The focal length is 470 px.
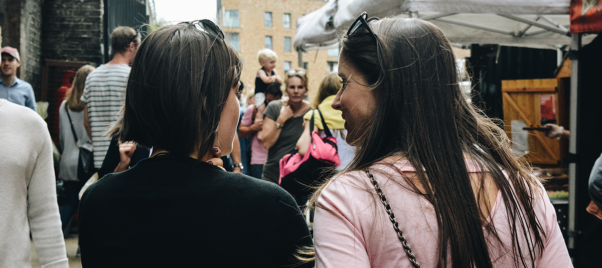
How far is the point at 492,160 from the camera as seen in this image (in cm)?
114

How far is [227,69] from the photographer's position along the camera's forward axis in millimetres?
1239

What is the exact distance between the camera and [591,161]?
390 cm

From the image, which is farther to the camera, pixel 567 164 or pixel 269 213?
pixel 567 164

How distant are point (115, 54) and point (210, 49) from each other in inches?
120

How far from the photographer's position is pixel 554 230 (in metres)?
1.12

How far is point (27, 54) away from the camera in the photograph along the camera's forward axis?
252 inches

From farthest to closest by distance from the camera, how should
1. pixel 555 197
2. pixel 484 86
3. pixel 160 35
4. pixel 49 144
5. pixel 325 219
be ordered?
pixel 484 86, pixel 555 197, pixel 49 144, pixel 160 35, pixel 325 219

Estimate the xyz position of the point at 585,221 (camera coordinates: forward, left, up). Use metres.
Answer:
(4.02, -2.43, -0.75)

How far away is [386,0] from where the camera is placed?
11.8ft

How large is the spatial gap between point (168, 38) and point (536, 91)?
5270 mm

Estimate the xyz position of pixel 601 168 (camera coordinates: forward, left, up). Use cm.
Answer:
(246, -157, -18)

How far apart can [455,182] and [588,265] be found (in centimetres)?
377

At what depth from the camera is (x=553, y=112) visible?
206 inches

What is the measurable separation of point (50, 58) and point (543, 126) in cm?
660

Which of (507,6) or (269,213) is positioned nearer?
(269,213)

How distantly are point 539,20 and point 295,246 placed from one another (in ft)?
17.3

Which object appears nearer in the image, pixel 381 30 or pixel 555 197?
pixel 381 30

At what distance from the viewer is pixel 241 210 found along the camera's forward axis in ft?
3.73

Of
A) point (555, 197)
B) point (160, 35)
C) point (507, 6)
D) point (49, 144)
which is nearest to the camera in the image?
point (160, 35)

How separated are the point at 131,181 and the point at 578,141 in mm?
3849

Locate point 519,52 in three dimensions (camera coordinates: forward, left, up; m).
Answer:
(6.17, -2.86, 1.06)

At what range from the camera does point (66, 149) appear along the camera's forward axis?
4660 mm
